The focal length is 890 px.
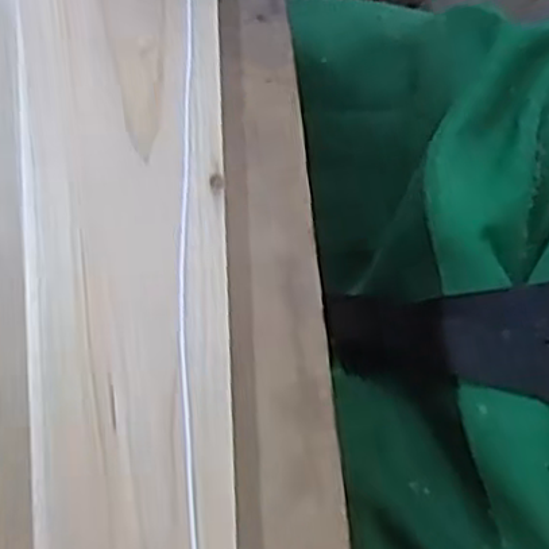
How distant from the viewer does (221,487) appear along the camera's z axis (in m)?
0.33

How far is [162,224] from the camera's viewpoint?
34.6 centimetres

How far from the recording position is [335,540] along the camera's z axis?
1.108 ft

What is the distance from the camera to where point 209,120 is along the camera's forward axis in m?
0.36

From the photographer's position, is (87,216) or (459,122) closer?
(87,216)

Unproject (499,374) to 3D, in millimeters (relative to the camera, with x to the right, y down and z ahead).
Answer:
(95, 40, 402)

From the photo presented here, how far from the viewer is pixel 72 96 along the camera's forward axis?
0.35m

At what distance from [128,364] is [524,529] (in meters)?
0.17

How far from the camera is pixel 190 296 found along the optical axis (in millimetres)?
341

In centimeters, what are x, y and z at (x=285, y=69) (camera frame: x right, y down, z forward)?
(0.5, -8.7, 37.3)

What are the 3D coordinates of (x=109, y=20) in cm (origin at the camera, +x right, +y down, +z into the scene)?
(-6.9, -10.6, 36.0)

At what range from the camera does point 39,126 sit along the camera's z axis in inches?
13.41

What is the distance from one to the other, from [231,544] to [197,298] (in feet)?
0.28

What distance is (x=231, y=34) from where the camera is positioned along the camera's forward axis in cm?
37.1

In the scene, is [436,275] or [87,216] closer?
[87,216]

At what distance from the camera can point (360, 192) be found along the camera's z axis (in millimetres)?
488

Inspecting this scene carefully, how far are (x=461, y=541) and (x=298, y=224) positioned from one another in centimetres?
16.1

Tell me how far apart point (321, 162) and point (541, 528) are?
20.5cm

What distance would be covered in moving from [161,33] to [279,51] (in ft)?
0.17

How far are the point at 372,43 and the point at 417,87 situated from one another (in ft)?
0.13

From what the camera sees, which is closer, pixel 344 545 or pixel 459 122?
pixel 344 545
